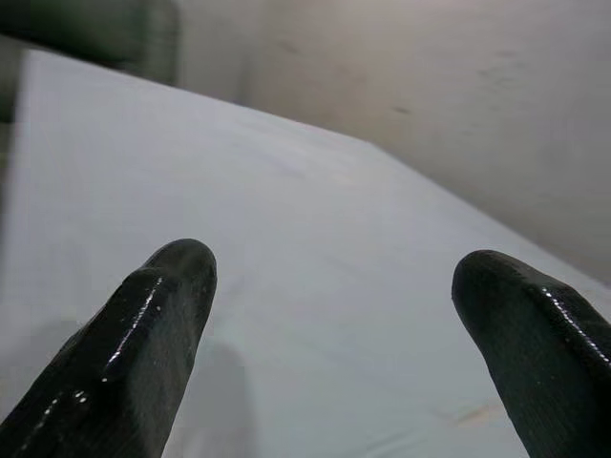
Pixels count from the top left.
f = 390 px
What's the distance from my viewpoint to the spot at pixel (555,149)? Tell me briefly. I'd say 0.867 m.
What's the camera depth reading for the spot at pixel (77,164)? Tell me briefly. Its depth is about 0.336 m.
What's the depth of the spot at pixel (272,345) in this frame? Tell me briefly. Roughly 0.221 m.
From the camera, how far is the spot at pixel (287,136)? Tell me briefly. I'd estimate 0.773 m.
How far off is the spot at pixel (551,122) from whoever took this picture? Tell me briefly. The camera is 0.872 m from the spot at pixel (551,122).
distance the spot at pixel (77,164) and the spot at pixel (287,136)
Tell me briefly. roughly 0.481 m
